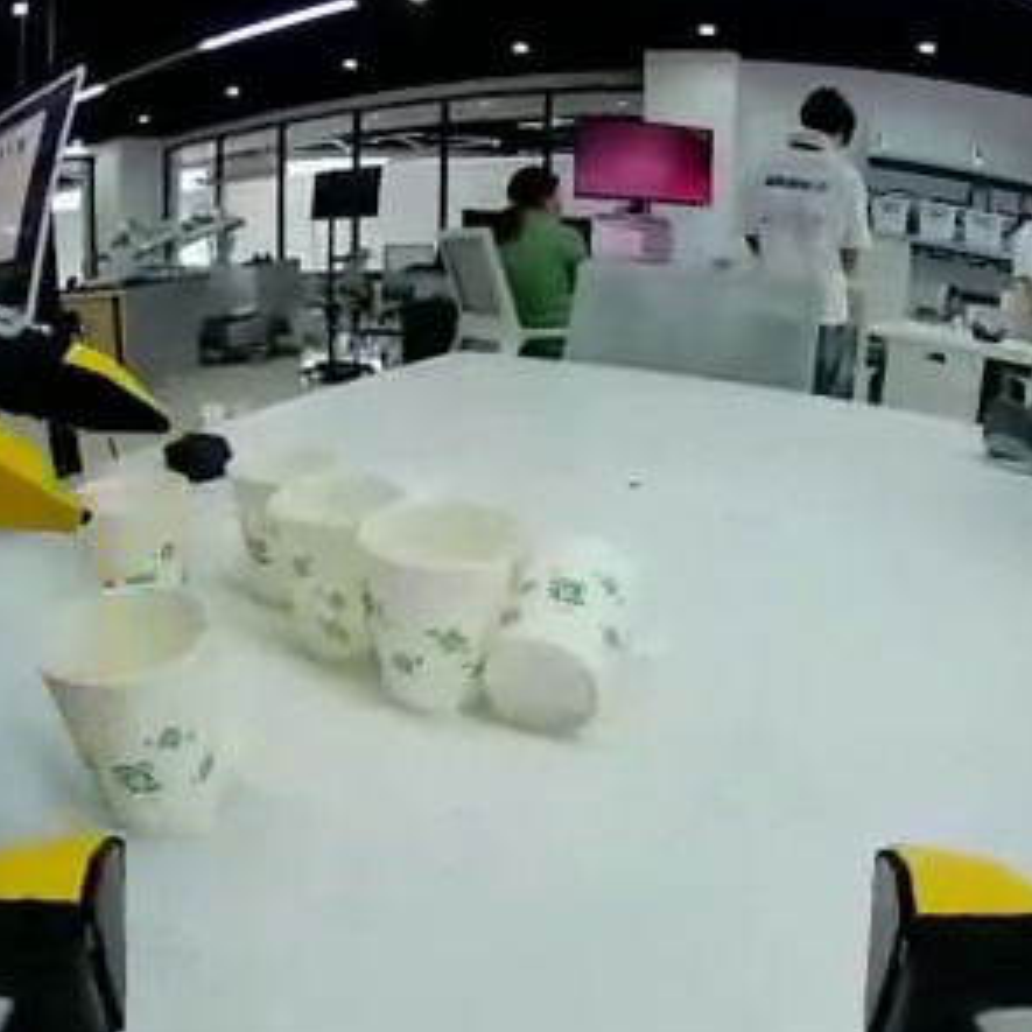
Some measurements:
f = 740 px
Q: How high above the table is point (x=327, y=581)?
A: Its height is 2 in.
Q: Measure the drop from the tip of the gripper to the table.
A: The drop is 5 in.
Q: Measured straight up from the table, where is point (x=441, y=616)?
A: It's 2 in up.
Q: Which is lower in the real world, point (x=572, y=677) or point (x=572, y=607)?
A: It's point (x=572, y=677).
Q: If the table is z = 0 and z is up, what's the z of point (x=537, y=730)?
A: Its height is 0 in.
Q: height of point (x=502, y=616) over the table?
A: It's 2 in up.
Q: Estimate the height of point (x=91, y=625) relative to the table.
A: Its height is 3 in.
